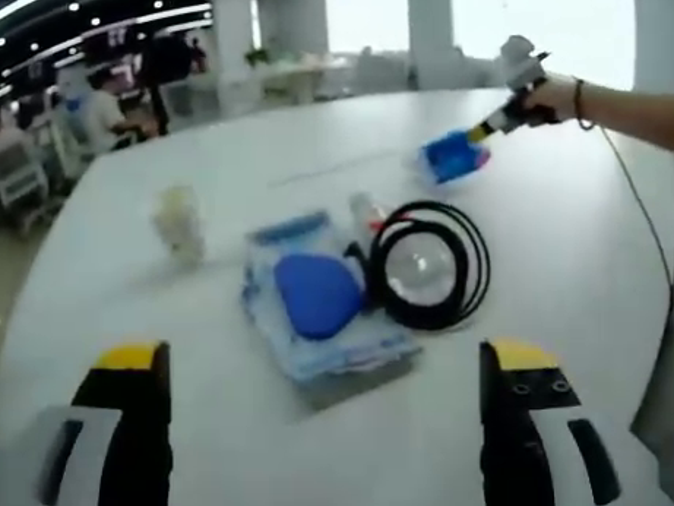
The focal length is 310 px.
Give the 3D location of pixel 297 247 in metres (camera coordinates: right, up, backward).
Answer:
(-0.042, 0.005, -0.333)

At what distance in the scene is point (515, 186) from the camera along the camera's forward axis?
0.46 meters

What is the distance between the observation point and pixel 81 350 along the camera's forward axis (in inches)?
8.61

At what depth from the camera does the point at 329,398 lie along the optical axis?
0.678 feet

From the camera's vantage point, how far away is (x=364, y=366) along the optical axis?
0.676ft

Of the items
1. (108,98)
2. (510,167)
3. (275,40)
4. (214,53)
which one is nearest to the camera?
(510,167)

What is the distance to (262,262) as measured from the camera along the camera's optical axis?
1.035ft

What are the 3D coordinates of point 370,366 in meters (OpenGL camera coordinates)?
(0.024, -0.080, -0.207)

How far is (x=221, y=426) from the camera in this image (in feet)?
0.61

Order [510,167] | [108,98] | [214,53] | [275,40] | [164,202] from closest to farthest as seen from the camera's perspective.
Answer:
[164,202], [510,167], [108,98], [214,53], [275,40]

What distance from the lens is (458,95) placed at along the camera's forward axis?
1.20 metres

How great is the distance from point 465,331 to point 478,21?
284.2 cm

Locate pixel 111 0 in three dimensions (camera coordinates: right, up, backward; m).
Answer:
(-3.813, 4.112, -2.819)

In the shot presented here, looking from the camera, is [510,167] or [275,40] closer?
[510,167]

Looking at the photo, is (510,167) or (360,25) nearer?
(510,167)

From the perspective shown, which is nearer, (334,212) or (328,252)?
(328,252)

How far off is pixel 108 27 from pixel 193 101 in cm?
153.4

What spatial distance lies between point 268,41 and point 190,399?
654.6 cm

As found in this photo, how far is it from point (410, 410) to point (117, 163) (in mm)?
894

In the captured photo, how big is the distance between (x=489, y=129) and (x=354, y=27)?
13.146 ft

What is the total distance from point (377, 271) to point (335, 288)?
0.05 meters

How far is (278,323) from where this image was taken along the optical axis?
0.828 ft

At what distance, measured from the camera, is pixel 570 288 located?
266 millimetres
